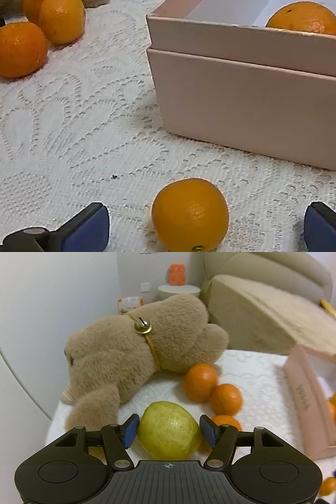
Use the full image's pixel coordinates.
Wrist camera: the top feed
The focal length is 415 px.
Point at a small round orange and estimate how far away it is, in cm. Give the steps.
Pixel: (190, 217)
Edges: (154, 230), (227, 205)
Span in the image = √((227 − 154)² + (230 − 205)²) = 77 px
True span ≈ 2.9 cm
Depth = focal length × true span ÷ span in the image = 415 × 2.9 ÷ 77 = 15.6 cm
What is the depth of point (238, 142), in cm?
20.5
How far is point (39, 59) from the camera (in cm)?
29.1
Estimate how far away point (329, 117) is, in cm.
17.4
